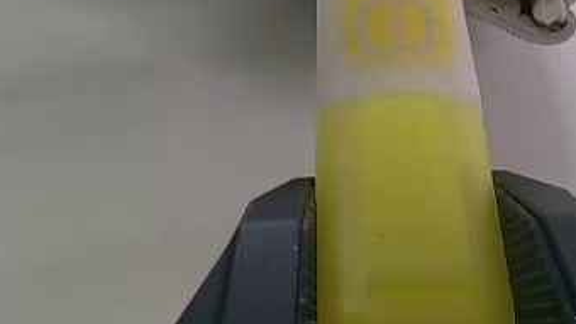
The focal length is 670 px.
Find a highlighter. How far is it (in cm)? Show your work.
Position in the image: (400, 94)
Opposite edges: (320, 102), (477, 96)
Size in the image = sqrt((477 - 320)^2 + (102 - 96)^2) = 157 px
Real size: about 2.4 cm
Distance = focal length * real size / size in the image = 670 * 2.4 / 157 = 10.2 cm
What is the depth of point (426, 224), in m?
0.09
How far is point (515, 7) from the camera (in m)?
0.18
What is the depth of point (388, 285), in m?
0.08
